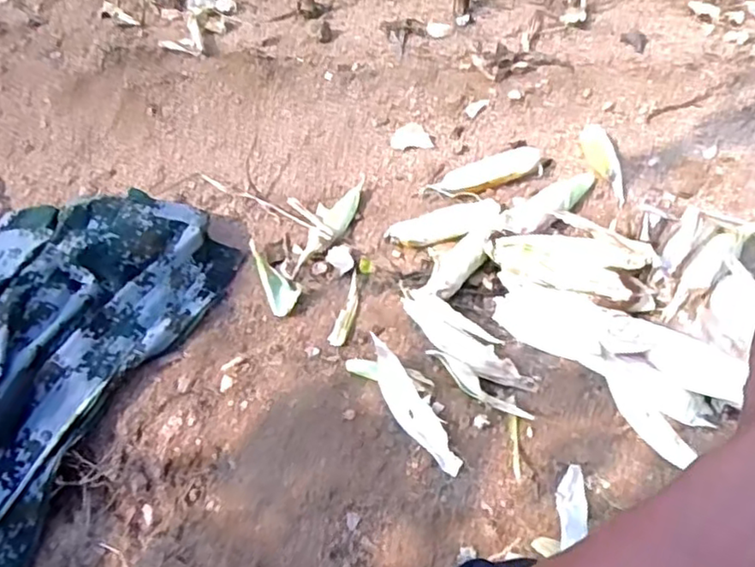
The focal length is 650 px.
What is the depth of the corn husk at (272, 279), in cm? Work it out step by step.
Edge pixels: (252, 238), (281, 317)
True size: about 14.0 cm
Apparent size = sqrt((281 - 252)^2 + (317 - 238)^2) = 84 px
Distance = focal length * true size / apparent size = 650 * 14.0 / 84 = 108.3 cm
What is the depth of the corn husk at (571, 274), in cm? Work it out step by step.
Edge pixels: (486, 249), (654, 300)
True size: about 25.9 cm
Apparent size = sqrt((654 - 486)^2 + (300 - 249)^2) = 176 px
Distance = focal length * true size / apparent size = 650 * 25.9 / 176 = 95.7 cm
